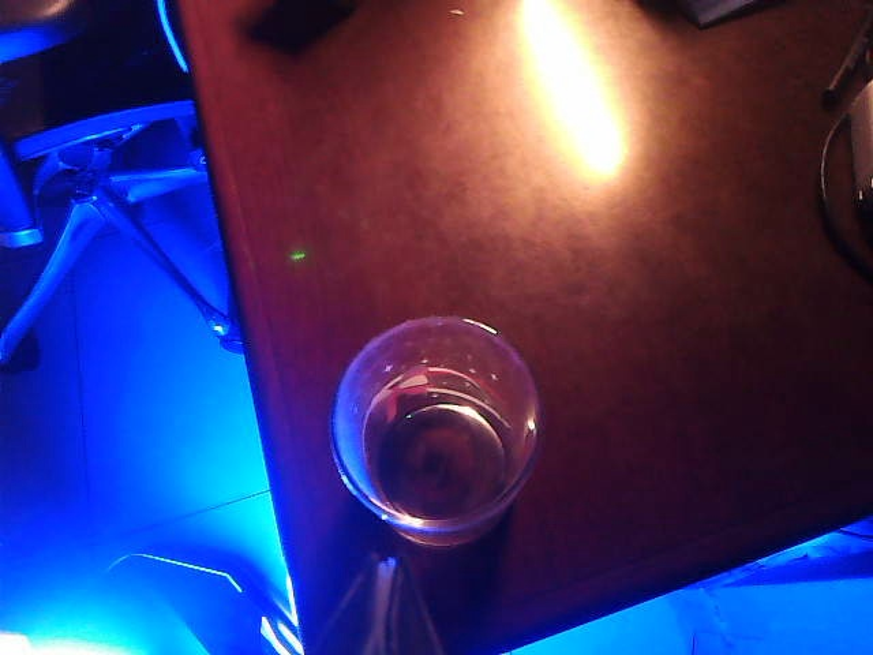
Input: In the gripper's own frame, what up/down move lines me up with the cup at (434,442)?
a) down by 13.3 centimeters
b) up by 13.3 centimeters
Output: a) down by 13.3 centimeters
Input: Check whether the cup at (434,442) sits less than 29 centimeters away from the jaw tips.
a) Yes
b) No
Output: a) Yes
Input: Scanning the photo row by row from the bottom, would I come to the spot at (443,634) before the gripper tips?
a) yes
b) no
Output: a) yes
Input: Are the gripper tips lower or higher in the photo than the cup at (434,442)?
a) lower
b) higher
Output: a) lower
